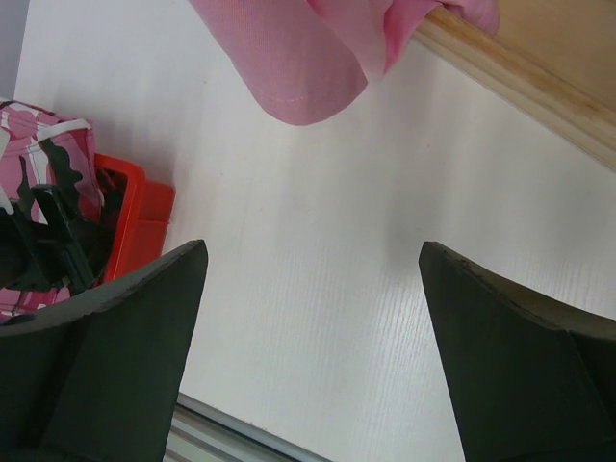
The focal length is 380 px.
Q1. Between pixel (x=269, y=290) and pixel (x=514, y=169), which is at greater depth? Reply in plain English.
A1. Pixel (x=269, y=290) lies farther out.

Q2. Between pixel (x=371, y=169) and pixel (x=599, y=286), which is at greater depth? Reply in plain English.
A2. Pixel (x=371, y=169) lies farther out.

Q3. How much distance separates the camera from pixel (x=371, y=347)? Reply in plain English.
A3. Close to 36 cm.

